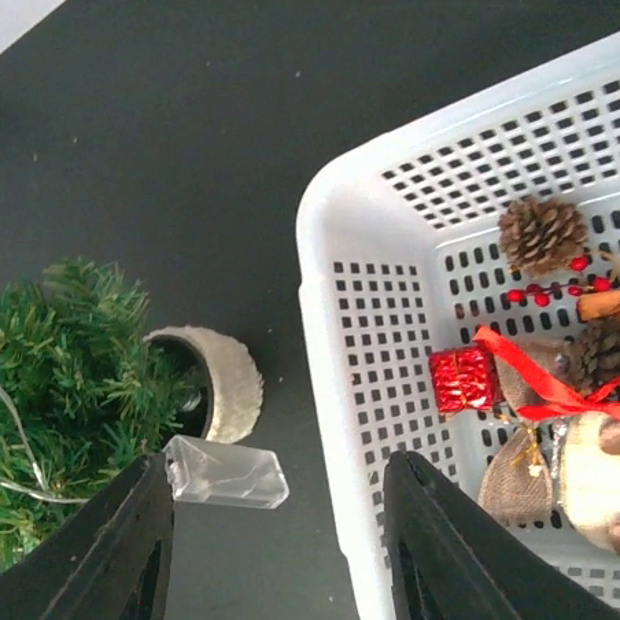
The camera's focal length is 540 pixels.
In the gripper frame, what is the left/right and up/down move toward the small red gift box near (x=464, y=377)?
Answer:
Aligning the claw with the small red gift box near (x=464, y=377) in the end effector's frame takes 10.7cm to the right and 10.3cm down.
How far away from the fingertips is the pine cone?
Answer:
Measured at the fingertips, my distance to the pine cone is 24.6cm.
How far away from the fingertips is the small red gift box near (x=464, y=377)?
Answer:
Measured at the fingertips, my distance to the small red gift box is 23.4cm.
